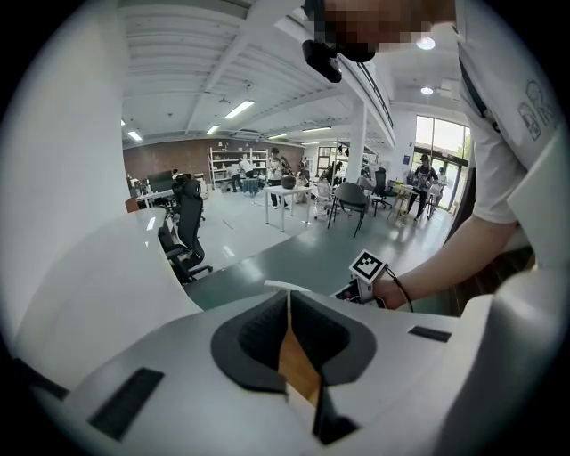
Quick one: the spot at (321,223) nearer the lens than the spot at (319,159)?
yes
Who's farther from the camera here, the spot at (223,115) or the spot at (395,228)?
the spot at (223,115)
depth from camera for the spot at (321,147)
4.50 metres
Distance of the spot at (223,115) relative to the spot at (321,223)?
4.26 metres
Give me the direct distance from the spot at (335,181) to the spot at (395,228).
1.89 metres
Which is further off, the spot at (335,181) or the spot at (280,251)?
the spot at (335,181)
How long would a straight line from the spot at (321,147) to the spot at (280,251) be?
4.67 metres
